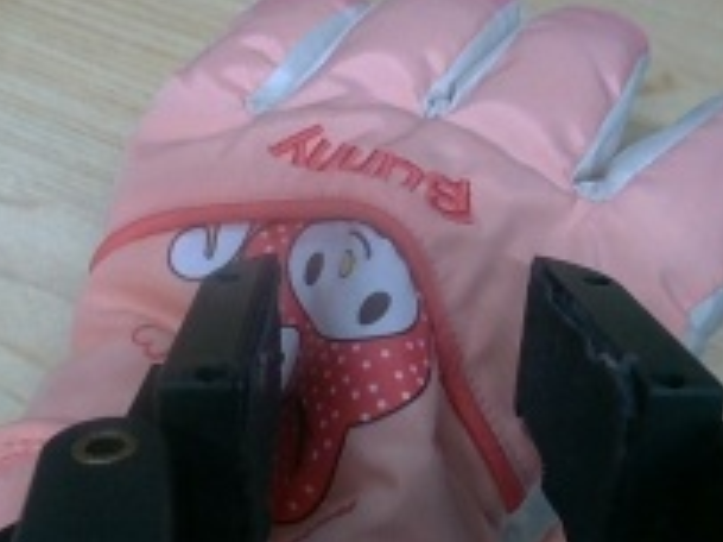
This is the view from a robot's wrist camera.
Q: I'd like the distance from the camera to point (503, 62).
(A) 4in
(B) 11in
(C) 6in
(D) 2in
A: C
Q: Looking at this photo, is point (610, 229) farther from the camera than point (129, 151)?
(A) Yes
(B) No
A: B
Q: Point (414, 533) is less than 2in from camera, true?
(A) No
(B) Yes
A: A
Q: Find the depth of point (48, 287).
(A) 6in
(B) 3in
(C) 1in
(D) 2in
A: A
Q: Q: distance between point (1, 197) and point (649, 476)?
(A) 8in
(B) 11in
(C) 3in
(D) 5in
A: D
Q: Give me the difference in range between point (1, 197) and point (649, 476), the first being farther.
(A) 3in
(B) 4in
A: A
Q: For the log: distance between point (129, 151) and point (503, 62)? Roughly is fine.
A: 3in
